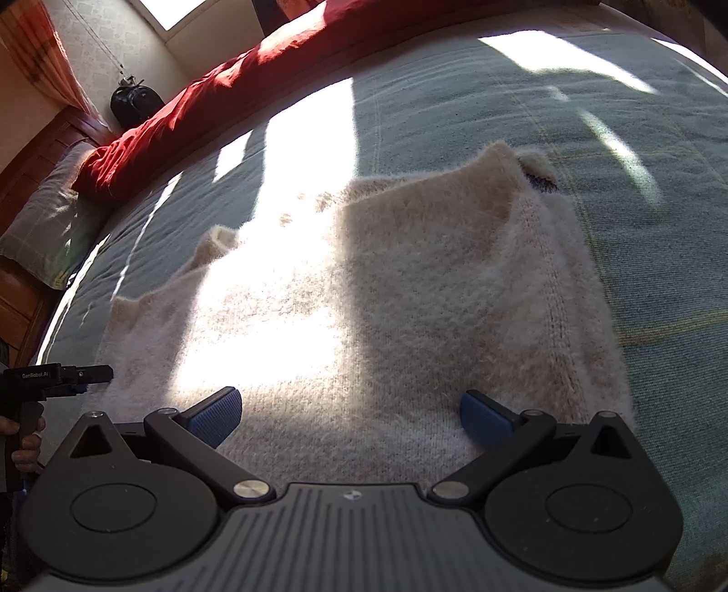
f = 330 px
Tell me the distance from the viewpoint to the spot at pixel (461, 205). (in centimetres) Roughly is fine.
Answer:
~18 centimetres
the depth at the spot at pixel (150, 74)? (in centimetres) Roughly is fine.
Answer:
~157 centimetres
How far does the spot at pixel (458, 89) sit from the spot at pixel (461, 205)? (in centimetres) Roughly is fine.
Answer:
~25 centimetres
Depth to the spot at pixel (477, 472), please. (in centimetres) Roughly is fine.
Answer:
~6 centimetres
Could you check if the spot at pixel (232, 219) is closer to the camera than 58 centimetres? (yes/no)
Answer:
Yes
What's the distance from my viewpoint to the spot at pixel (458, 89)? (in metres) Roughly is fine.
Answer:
~0.32 metres
